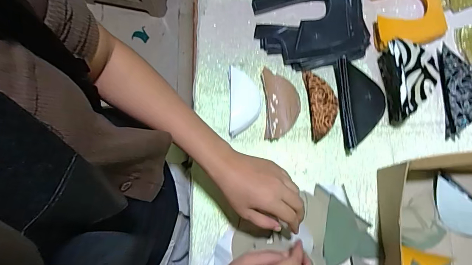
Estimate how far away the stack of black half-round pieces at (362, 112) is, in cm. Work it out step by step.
Edge pixels: (339, 59), (351, 152)
Physical span ≈ 15.3 cm
Span in pixels = √((351 − 339)² + (152 − 59)²) = 94 px
Focal length ≈ 330 px
Distance = focal length × physical span / span in pixels = 330 × 15.3 / 94 = 53.7 cm
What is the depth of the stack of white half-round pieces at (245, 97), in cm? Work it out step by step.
Edge pixels: (234, 66), (234, 137)
Physical span ≈ 11.9 cm
Span in pixels = 137 − 66 = 71 px
Distance = focal length × physical span / span in pixels = 330 × 11.9 / 71 = 55.3 cm
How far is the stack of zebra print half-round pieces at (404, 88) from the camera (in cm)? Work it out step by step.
Edge pixels: (398, 39), (398, 127)
Physical span ≈ 14.4 cm
Span in pixels = 127 − 39 = 88 px
Distance = focal length × physical span / span in pixels = 330 × 14.4 / 88 = 54.0 cm
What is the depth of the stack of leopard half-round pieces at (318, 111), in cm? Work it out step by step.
Edge pixels: (307, 71), (317, 142)
Physical span ≈ 12.1 cm
Span in pixels = √((317 − 307)² + (142 − 71)²) = 72 px
Distance = focal length × physical span / span in pixels = 330 × 12.1 / 72 = 55.5 cm
